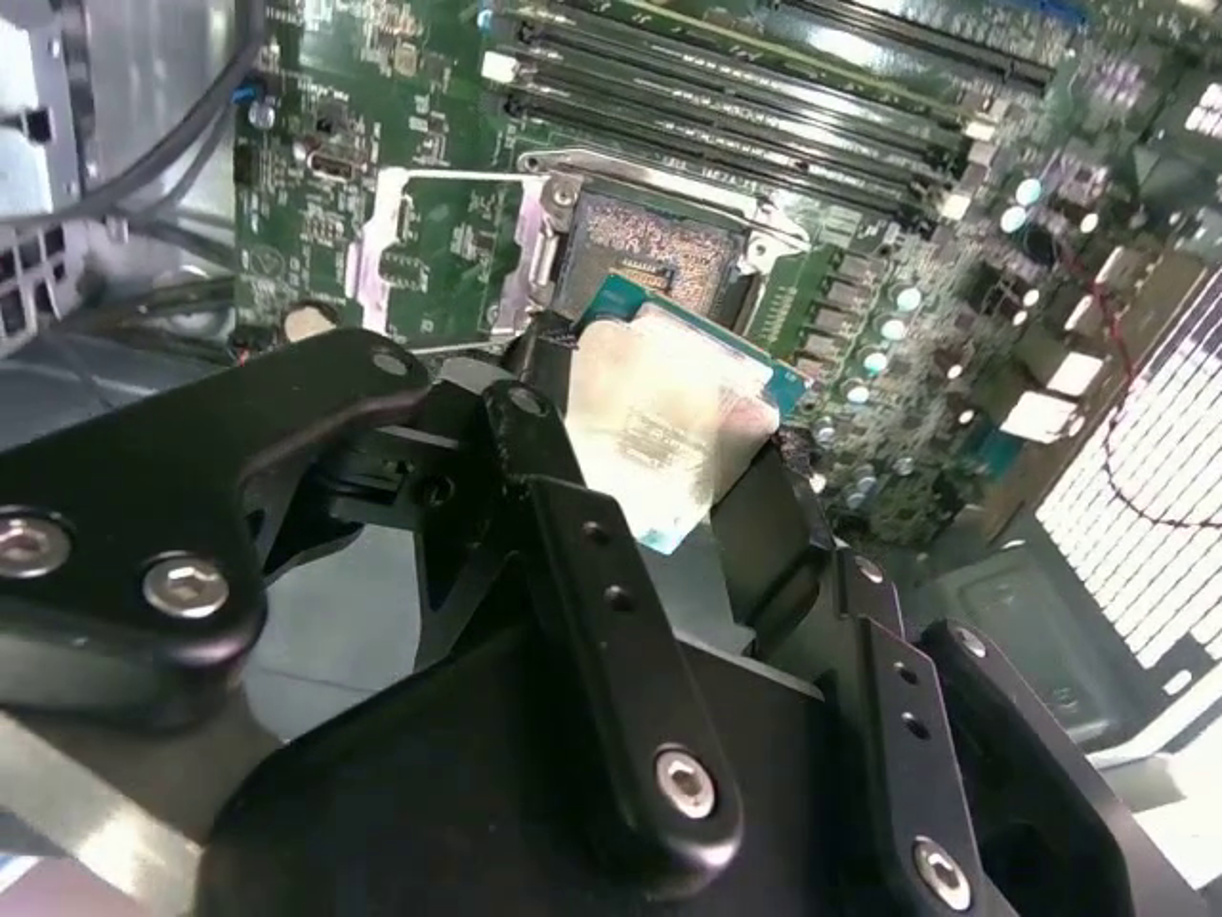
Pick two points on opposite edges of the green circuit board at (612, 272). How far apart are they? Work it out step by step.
True size ≈ 31.3 cm
Opposite edges: (241, 272), (1144, 272)
Size in pixels = 1144 − 241 = 903 px
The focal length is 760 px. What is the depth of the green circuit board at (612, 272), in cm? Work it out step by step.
Depth = focal length × true size / size in pixels = 760 × 31.3 / 903 = 26.3 cm
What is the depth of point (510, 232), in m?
0.263
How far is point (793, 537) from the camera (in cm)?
12.9
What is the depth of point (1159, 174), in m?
0.243
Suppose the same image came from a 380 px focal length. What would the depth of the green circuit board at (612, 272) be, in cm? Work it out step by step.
Depth = focal length × true size / size in pixels = 380 × 31.3 / 903 = 13.2 cm
